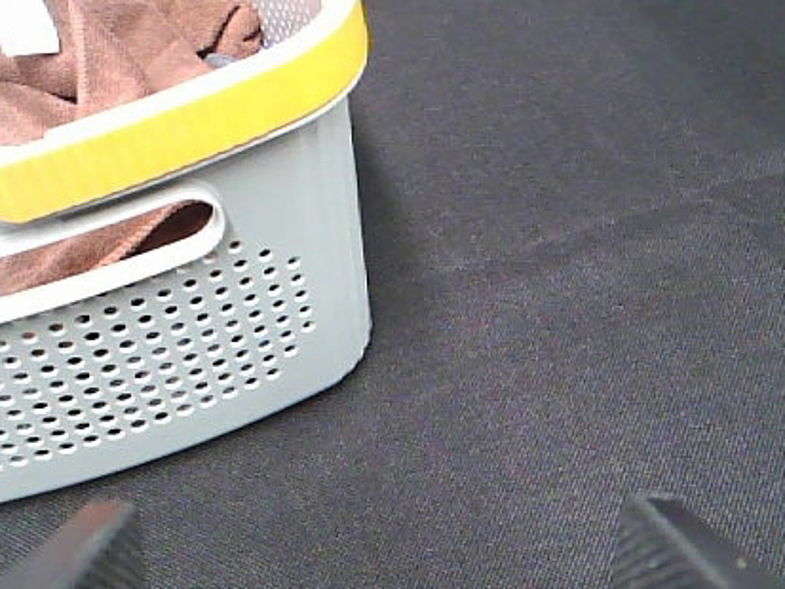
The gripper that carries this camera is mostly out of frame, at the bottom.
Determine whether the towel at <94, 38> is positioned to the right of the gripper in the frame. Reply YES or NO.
NO

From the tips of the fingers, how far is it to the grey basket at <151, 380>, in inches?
11.0 inches

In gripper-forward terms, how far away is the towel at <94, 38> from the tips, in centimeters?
38.2 centimeters

